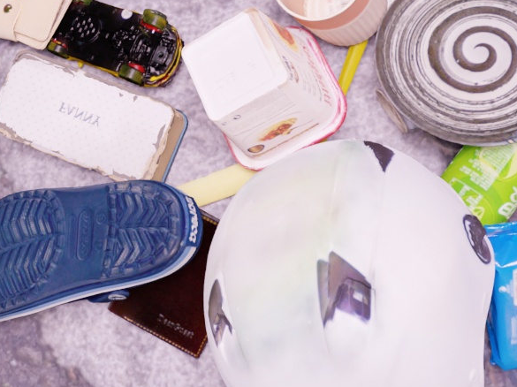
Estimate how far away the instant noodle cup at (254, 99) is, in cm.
70.7
